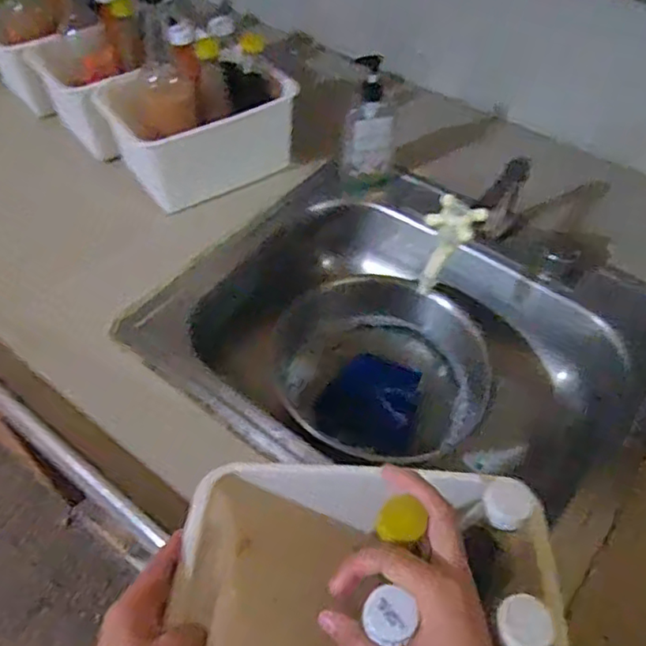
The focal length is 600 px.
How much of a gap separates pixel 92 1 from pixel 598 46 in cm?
89.0

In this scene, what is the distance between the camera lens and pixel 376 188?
953mm

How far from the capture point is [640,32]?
1.07 m

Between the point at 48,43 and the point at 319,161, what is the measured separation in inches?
17.43

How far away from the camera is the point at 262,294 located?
91.1 centimetres

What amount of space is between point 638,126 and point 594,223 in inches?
13.88

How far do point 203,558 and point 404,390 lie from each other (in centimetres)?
46.4

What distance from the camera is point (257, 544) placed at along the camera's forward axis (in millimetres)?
578

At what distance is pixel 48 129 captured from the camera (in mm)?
967

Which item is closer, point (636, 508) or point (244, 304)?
point (636, 508)

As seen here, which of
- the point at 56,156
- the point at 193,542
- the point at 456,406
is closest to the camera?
the point at 193,542

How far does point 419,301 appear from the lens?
86.7cm

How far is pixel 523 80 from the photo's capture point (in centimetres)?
118.8

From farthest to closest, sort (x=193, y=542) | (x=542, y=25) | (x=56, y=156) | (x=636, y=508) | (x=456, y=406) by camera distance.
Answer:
(x=542, y=25), (x=56, y=156), (x=456, y=406), (x=636, y=508), (x=193, y=542)

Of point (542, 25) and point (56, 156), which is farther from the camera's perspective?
point (542, 25)

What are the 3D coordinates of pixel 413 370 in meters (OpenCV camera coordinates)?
(0.133, 0.070, 0.877)

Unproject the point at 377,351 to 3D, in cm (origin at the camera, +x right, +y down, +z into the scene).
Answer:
(8.1, 4.1, 88.5)

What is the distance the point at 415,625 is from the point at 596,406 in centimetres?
57.4

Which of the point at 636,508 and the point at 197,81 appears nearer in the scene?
the point at 636,508

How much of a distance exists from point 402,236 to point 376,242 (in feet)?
0.14

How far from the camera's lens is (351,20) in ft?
3.87

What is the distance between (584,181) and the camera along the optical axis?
951mm

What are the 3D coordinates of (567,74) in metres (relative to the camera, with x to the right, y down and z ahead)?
(0.473, -0.480, 1.157)
